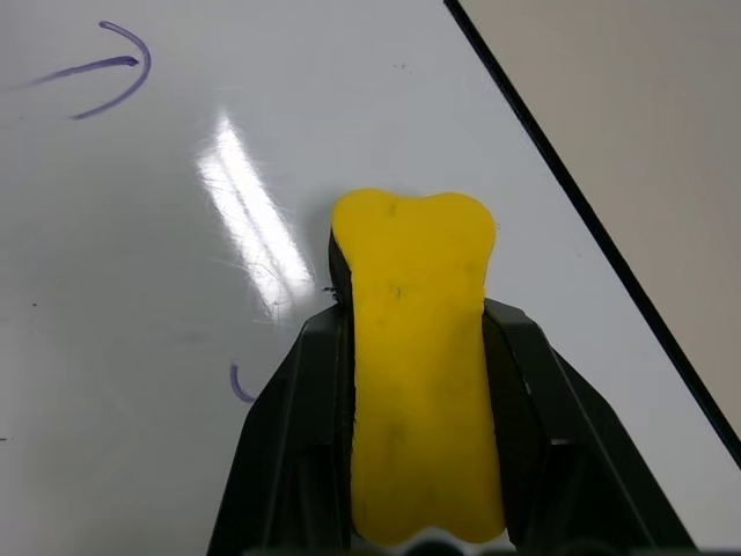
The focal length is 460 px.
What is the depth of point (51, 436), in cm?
9.8
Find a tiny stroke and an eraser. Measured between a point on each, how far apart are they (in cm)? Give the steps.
Tiny stroke: pixel (235, 380), depth ≈ 10.7 cm
Eraser: pixel (415, 382), depth ≈ 8.0 cm
Offset across the image ≈ 4.0 cm
Depth offset = 10.7 − 8.0 = 2.7 cm
Distance = √(offset across the image² + depth offset²) = √(4.0² + 2.7²) = 4.8 cm
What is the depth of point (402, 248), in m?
0.089
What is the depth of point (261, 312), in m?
0.112
